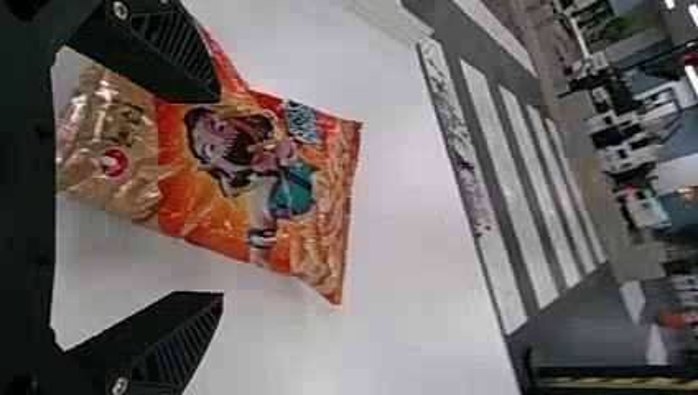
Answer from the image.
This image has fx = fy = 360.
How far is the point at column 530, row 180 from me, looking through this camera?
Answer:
About 3.632 m
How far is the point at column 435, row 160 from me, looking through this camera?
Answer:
About 0.559 m
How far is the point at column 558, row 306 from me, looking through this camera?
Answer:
About 3.022 m
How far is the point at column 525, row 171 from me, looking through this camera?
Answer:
About 3.602 m
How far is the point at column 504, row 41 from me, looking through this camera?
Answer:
About 4.846 m
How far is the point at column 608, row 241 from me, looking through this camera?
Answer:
About 5.459 m
